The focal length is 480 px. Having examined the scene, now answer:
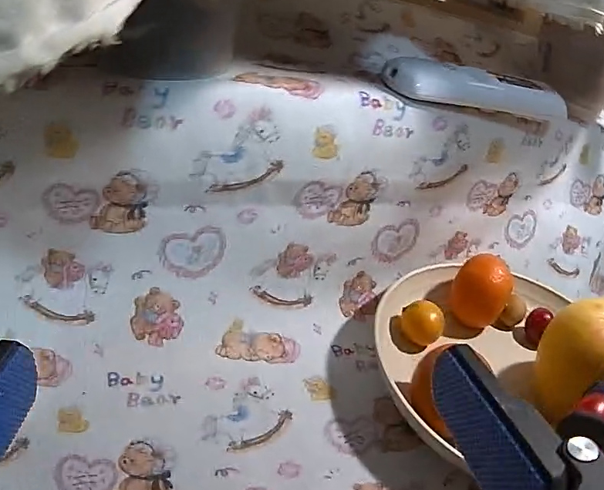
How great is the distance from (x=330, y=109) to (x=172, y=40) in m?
0.09

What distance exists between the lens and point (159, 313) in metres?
0.26

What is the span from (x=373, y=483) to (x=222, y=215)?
0.16m

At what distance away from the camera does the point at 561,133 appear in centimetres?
32.6

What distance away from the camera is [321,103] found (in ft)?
0.77

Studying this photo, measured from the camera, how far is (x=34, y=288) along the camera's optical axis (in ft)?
0.73

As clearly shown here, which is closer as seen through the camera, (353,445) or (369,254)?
(353,445)

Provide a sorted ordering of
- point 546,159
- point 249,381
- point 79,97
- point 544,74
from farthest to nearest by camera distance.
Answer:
point 544,74 > point 546,159 > point 249,381 > point 79,97

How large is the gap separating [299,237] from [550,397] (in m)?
0.17

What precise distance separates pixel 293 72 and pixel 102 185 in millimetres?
123

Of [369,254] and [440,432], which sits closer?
[440,432]

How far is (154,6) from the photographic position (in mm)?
189

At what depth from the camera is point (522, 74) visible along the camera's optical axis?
0.40 metres

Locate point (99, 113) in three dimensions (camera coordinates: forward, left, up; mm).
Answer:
(190, 89, 58)

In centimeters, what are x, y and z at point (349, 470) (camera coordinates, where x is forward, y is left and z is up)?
(21.2, -2.6, -11.0)

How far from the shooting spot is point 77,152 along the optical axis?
193mm

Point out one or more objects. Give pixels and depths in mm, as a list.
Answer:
- bear-print cloth (156,311): 256 mm

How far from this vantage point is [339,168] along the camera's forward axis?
0.26m
